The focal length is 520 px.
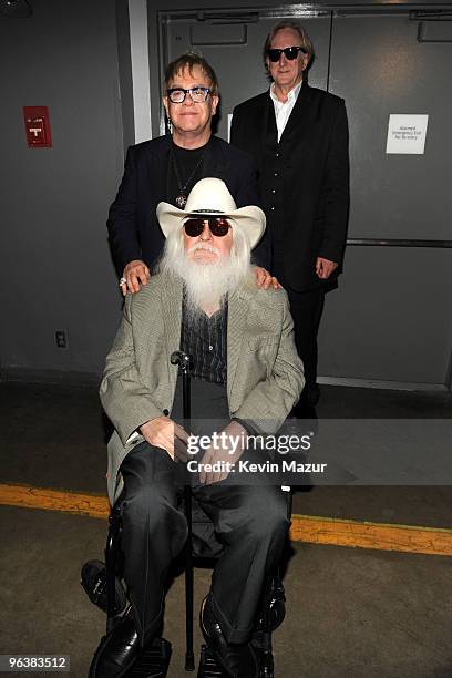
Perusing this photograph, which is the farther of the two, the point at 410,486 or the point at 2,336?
the point at 2,336

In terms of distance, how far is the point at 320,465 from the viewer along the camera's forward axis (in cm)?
326

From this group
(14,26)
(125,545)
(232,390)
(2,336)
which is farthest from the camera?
(2,336)

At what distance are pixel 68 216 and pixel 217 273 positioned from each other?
2.28 metres

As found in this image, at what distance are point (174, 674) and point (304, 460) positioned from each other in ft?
5.21

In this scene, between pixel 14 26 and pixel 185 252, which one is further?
pixel 14 26

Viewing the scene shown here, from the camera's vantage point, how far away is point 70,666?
2.03 meters

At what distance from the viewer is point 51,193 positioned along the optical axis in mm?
3988

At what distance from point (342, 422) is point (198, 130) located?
227 cm

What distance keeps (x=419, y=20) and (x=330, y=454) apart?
115 inches

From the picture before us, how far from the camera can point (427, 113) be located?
11.9 feet

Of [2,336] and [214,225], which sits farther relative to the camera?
[2,336]

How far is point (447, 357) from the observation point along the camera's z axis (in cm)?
415

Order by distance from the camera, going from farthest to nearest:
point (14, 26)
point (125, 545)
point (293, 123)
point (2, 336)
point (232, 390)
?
point (2, 336) → point (14, 26) → point (293, 123) → point (232, 390) → point (125, 545)

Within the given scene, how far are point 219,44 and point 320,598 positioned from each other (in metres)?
3.51

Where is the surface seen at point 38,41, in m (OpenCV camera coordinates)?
(-1.31, -2.08, 3.65)

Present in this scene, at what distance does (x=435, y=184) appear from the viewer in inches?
149

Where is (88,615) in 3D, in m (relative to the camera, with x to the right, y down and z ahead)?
(-0.59, 1.19, 2.25)

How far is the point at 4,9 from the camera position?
11.8ft

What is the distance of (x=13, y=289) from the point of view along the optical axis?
169 inches

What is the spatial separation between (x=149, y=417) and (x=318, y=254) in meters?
1.70

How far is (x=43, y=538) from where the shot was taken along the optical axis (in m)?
2.66

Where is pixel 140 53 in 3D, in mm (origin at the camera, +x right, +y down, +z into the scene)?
(-607, -2017, 3689)
